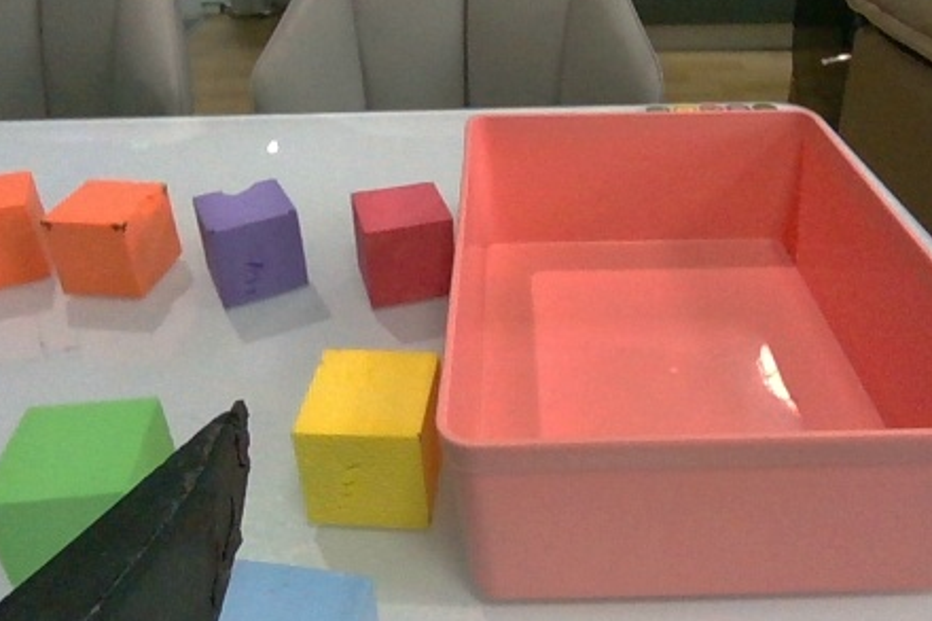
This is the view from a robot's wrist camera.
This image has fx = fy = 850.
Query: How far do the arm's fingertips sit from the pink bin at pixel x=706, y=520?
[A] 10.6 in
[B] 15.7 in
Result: A
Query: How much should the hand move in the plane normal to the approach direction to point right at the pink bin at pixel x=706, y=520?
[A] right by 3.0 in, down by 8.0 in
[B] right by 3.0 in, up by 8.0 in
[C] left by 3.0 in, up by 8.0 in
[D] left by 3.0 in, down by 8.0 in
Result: A
